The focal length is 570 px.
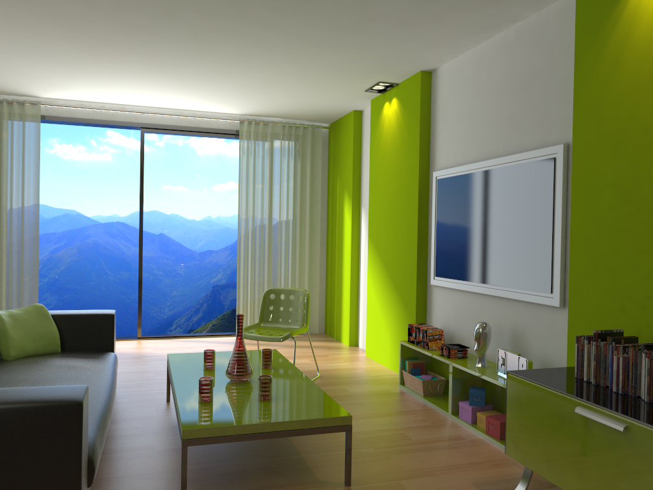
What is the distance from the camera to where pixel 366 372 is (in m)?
5.13

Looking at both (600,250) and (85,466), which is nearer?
(85,466)

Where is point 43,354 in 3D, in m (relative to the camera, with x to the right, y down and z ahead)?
(-1.94, 0.75, 3.88)

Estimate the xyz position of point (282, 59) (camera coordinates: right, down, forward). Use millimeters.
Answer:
(-350, -1488, 4526)

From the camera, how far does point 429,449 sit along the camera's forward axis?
3.27 metres

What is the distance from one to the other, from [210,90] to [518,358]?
3.87m

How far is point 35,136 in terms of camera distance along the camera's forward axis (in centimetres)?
600

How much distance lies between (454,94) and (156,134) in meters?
9.38

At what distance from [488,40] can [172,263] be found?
32.5 feet

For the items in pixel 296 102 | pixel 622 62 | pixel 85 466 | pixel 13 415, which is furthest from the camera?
pixel 296 102

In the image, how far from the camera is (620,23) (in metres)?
2.76

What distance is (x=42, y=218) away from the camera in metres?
11.5

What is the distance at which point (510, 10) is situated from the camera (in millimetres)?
3487

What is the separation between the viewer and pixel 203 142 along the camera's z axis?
12.7 metres

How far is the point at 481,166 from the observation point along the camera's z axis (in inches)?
158

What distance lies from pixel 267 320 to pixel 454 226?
6.02 ft

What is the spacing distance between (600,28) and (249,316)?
4.90 m

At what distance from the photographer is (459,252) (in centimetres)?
427

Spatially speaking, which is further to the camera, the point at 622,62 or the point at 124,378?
the point at 124,378

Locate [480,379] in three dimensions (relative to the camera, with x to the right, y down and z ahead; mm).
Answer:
(1071, 933, 3931)

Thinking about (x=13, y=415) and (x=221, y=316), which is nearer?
(x=13, y=415)

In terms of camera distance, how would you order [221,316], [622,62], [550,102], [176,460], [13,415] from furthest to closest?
[221,316]
[550,102]
[176,460]
[622,62]
[13,415]

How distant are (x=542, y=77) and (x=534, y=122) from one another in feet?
0.88
